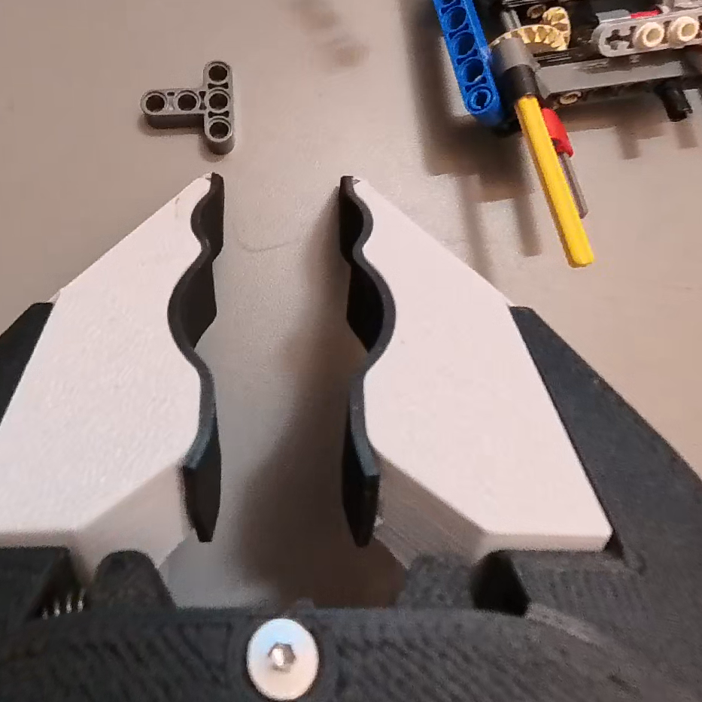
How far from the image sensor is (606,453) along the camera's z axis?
0.258 feet

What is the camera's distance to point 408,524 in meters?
0.076

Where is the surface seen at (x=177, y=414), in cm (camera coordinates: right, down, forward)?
(-2.2, 0.7, 7.6)

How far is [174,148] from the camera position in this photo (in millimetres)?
147

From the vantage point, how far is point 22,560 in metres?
0.062

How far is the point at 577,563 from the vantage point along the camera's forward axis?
69 mm

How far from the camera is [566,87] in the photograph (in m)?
0.144

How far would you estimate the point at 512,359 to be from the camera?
8.8 cm

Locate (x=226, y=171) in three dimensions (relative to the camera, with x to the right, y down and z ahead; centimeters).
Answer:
(-3.3, -4.7, 14.8)

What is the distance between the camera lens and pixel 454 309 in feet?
0.312

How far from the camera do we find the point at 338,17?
15.6cm

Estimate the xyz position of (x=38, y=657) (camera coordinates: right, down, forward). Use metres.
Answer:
(-0.026, 0.024, 0.053)
